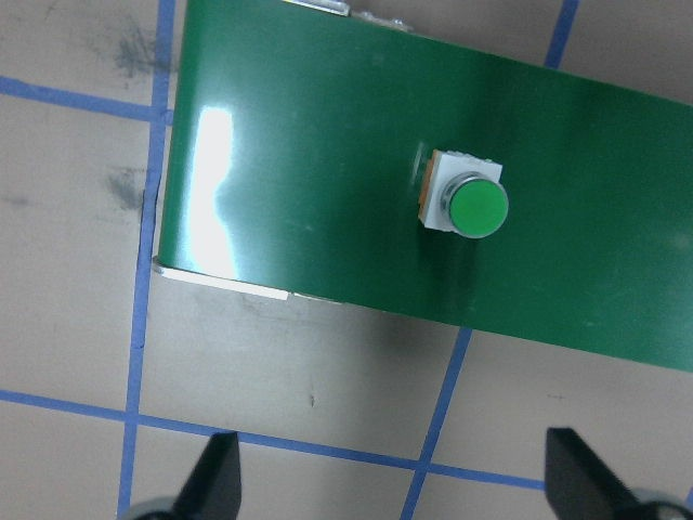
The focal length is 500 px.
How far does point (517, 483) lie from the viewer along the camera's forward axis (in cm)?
42.5

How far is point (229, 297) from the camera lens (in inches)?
14.50

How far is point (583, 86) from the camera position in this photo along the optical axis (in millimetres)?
258

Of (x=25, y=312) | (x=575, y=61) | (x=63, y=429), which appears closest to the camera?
(x=575, y=61)

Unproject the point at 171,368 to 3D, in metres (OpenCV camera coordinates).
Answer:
(-0.140, 0.086, 0.386)

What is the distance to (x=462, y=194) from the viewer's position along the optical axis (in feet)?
0.791

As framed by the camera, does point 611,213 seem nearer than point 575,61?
Yes

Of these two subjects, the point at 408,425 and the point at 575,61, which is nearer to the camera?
the point at 575,61

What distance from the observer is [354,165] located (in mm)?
270

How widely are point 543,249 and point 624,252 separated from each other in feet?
0.155

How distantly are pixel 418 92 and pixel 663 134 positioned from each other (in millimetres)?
133

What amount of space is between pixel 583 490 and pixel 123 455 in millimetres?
393

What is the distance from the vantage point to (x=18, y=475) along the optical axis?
415mm

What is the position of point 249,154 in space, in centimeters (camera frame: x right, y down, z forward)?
(-5.5, -5.5, 26.8)

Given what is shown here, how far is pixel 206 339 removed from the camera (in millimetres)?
379

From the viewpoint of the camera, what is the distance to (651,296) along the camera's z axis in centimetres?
29.4

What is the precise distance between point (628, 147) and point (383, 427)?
26.9cm

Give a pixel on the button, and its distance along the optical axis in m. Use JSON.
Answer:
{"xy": [466, 200], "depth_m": 0.242}
